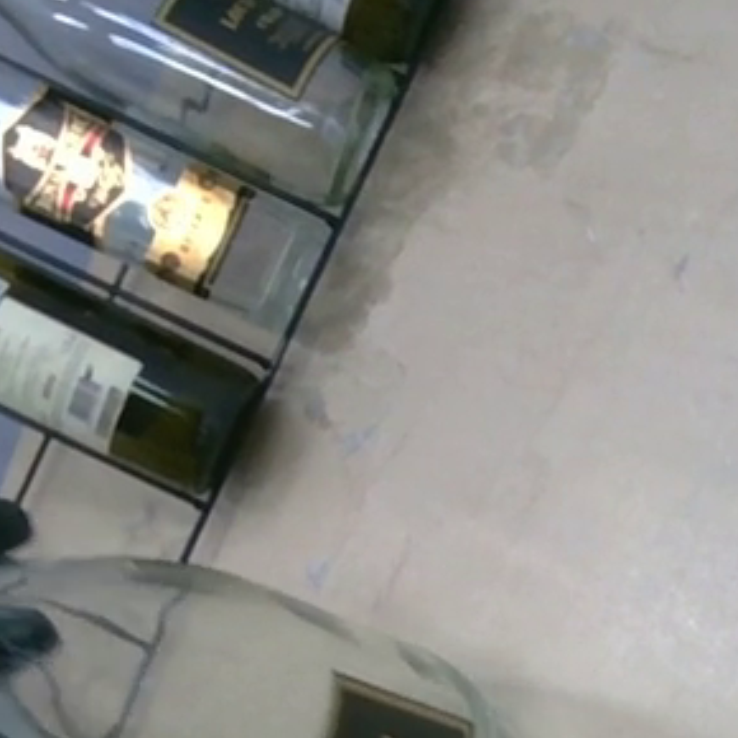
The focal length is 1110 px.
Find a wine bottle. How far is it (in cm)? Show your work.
Location: (90, 179)
Opposite edges: (31, 217), (84, 110)
Size in the image = sqrt((84 - 31)^2 + (217 - 110)^2) = 119 px
True size: about 6.0 cm
Distance from the camera = focal length * true size / size in the image = 1110 * 6.0 / 119 = 56.0 cm
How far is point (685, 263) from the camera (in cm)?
46.9
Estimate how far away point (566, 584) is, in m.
0.469
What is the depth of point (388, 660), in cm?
38.4
